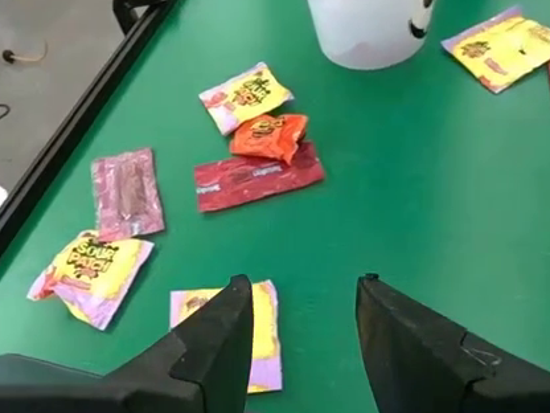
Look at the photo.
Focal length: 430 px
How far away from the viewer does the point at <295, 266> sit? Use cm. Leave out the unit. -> 32.8
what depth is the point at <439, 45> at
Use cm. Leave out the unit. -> 43.1
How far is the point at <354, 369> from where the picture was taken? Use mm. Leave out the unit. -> 278
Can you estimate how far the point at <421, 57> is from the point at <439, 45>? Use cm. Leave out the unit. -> 2.3
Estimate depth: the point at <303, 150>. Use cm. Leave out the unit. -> 38.7
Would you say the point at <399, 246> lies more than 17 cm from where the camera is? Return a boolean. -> True
